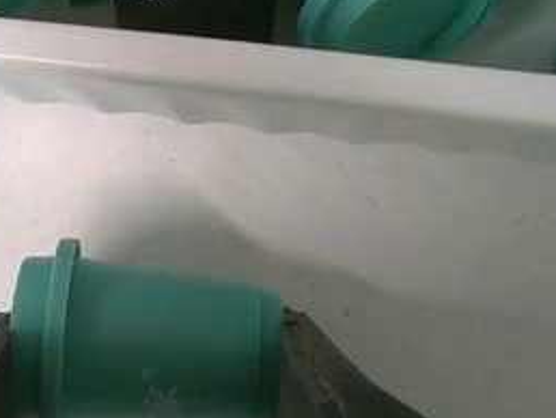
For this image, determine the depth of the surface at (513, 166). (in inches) 6.4 in.
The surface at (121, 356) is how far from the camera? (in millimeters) 132 mm.
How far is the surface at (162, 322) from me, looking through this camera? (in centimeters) 13.5 cm.
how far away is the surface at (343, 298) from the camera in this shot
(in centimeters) 16.0 cm.
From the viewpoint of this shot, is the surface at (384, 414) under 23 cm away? Yes.
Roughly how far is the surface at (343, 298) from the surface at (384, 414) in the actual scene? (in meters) 0.062 m.
